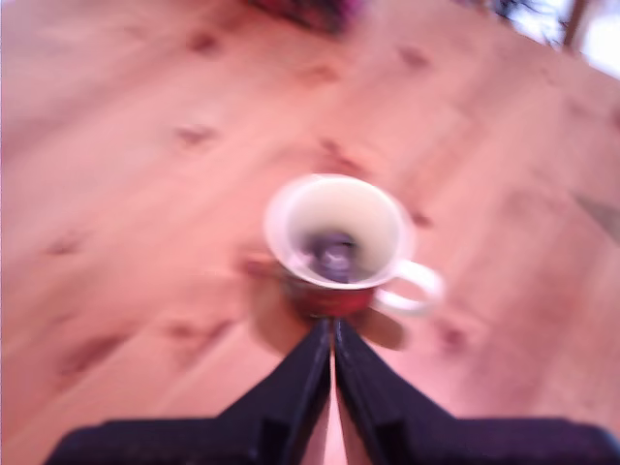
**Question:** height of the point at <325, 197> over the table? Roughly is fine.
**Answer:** 0.07 m

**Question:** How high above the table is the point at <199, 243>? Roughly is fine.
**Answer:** 0.00 m

